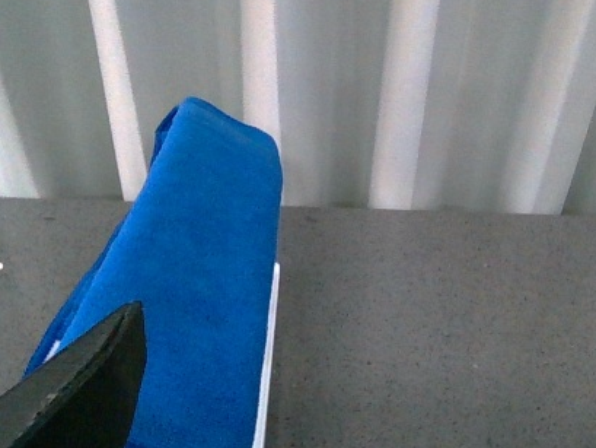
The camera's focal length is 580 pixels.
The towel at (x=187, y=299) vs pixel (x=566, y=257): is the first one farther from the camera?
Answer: no
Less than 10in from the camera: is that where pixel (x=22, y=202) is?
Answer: no
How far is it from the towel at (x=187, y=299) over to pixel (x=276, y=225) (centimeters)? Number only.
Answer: 11.4
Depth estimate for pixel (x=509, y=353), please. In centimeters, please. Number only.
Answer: 48.7
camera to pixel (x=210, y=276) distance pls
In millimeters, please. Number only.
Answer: 349
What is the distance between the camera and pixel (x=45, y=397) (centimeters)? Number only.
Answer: 7.6
